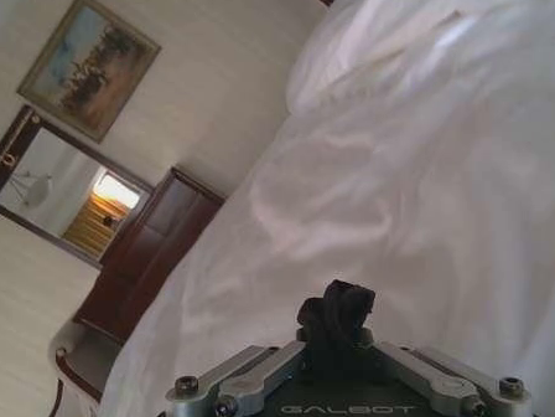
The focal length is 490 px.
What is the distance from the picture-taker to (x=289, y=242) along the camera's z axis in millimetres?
635

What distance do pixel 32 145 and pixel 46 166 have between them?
158mm

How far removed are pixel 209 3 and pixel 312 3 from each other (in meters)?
0.72

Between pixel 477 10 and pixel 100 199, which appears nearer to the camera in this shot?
pixel 477 10

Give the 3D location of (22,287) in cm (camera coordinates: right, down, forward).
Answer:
(-175.9, 54.8, 344.8)

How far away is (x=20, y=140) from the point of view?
130.53 inches

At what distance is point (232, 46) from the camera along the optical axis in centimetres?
346.5

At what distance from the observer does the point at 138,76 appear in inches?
133.99

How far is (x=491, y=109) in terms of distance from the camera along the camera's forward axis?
0.36 metres

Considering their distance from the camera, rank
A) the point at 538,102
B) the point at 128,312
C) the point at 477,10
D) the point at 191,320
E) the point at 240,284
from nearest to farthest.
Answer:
the point at 538,102 < the point at 477,10 < the point at 240,284 < the point at 191,320 < the point at 128,312

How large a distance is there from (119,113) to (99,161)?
0.36 meters

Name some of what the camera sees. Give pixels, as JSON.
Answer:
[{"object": "T-shirt", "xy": [337, 302]}]

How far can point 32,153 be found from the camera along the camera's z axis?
3.34m

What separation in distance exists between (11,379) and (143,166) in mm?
1770

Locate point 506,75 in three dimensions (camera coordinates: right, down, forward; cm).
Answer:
(17.9, -10.5, 37.2)

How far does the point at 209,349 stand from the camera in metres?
0.67

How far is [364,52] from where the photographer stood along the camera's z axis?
2.748 ft

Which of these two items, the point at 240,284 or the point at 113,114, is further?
the point at 113,114
